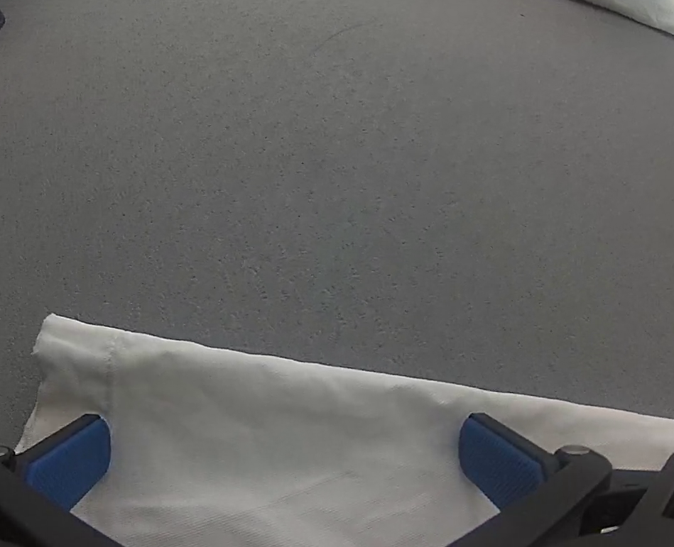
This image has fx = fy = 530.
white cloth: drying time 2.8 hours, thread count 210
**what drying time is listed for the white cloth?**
2.8 hours

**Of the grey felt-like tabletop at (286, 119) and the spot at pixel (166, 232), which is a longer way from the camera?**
The grey felt-like tabletop at (286, 119).

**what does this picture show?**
a gripper with blue finger pads reaches over a piece of white cloth on a plain grey surface, with a bit more white material at the top right corner.

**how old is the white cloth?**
there's no way to tell its age from the photo.

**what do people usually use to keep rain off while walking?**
an umbrella

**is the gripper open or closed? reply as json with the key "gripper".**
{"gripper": "open"}

